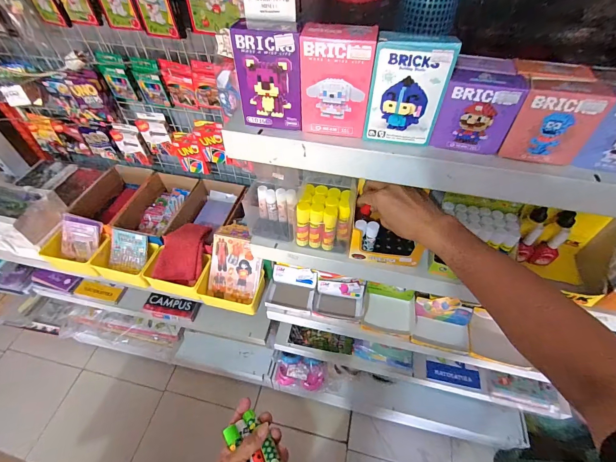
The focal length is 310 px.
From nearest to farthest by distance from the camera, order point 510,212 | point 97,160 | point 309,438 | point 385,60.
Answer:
1. point 385,60
2. point 510,212
3. point 97,160
4. point 309,438

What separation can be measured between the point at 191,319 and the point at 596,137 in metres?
1.101

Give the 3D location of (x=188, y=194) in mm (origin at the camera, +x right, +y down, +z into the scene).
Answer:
(-392, -121, 1021)

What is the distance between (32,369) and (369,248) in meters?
1.682

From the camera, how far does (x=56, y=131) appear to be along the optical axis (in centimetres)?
100.3

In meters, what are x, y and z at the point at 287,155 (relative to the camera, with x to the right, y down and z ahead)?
(-0.027, -0.100, 0.415)

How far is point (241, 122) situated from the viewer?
415 mm

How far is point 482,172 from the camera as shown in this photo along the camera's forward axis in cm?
35.9

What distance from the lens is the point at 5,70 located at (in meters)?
0.803

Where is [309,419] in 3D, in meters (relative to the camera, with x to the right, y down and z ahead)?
(0.008, 0.769, 1.269)

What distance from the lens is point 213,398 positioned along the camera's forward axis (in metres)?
1.362

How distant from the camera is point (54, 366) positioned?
1398 millimetres

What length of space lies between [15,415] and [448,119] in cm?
189.2

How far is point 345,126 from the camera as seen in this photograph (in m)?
0.387

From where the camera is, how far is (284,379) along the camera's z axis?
1173mm

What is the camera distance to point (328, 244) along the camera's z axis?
22.86 inches

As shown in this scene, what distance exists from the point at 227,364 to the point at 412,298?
0.877 m

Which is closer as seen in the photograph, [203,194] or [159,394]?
[203,194]

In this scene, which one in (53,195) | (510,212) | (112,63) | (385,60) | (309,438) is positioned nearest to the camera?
(385,60)

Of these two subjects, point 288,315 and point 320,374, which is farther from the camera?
point 320,374

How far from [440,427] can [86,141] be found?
158.5cm

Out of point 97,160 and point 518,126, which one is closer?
point 518,126

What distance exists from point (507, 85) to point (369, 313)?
2.124ft
